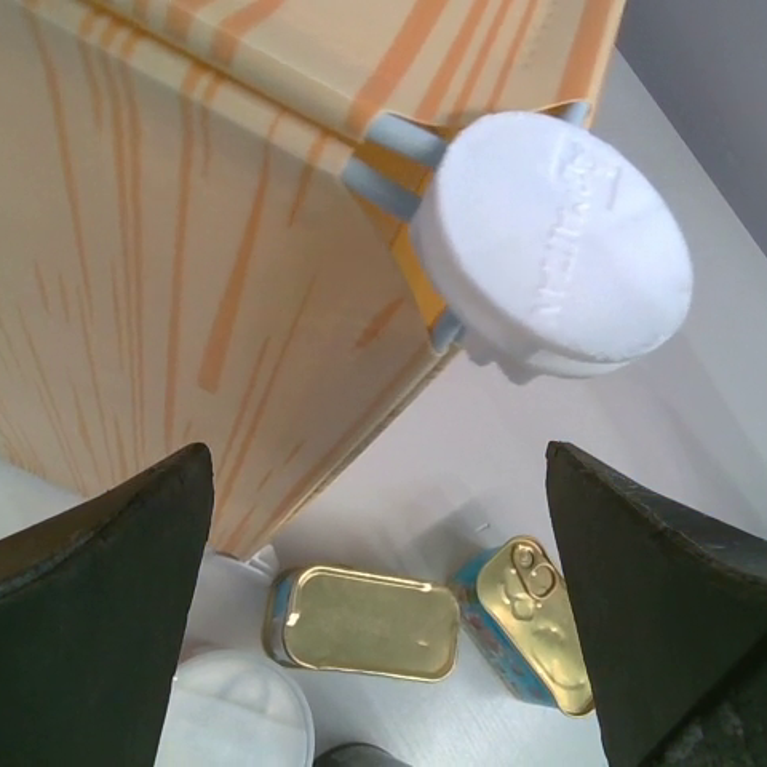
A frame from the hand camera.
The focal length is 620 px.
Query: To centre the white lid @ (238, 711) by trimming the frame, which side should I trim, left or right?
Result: Right.
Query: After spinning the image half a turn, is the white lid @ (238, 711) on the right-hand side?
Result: Yes.
